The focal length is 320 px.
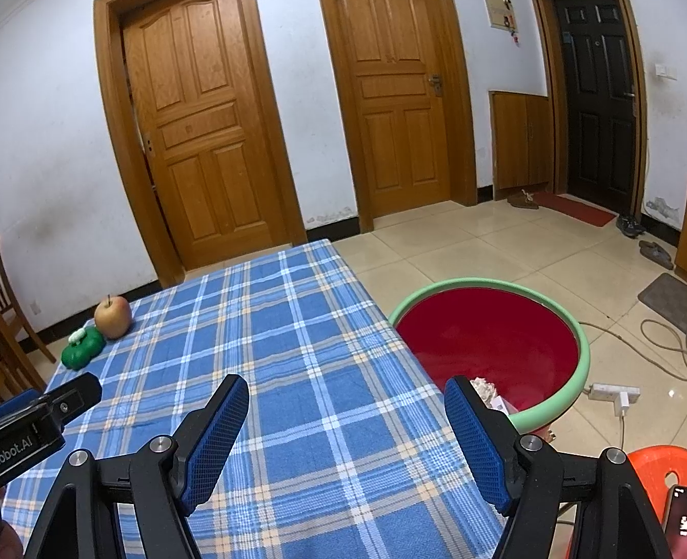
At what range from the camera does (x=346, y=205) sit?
1968mm

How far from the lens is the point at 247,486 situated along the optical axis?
197 millimetres

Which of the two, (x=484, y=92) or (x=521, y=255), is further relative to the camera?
(x=484, y=92)

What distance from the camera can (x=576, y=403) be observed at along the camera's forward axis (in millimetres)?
699

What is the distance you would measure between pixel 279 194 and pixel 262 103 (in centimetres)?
60.2

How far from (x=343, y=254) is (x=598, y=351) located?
1.426 m

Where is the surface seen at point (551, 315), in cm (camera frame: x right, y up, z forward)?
(26.6, -4.3, 34.1)

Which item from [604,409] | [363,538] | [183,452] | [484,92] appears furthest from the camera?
[484,92]

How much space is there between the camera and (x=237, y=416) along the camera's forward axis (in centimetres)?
10.0

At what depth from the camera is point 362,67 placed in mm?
1776

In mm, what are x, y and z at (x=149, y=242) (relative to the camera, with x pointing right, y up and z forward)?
(-1175, 239, 1656)

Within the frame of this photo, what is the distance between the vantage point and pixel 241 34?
144.6cm

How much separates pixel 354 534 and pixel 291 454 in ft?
0.278

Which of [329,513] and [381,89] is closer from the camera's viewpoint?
[329,513]

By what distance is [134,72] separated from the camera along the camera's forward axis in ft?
4.493

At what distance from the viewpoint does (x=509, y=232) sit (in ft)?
5.797

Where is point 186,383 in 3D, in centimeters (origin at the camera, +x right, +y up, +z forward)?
(-17.7, -11.4, 31.1)

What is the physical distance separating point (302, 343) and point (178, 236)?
78.47 inches

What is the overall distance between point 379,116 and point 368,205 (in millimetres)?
645

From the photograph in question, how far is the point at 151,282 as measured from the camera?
1.750 metres

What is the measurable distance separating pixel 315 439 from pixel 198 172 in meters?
2.006

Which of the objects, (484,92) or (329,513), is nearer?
(329,513)

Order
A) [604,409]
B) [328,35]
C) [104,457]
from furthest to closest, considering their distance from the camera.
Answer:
[328,35] → [604,409] → [104,457]
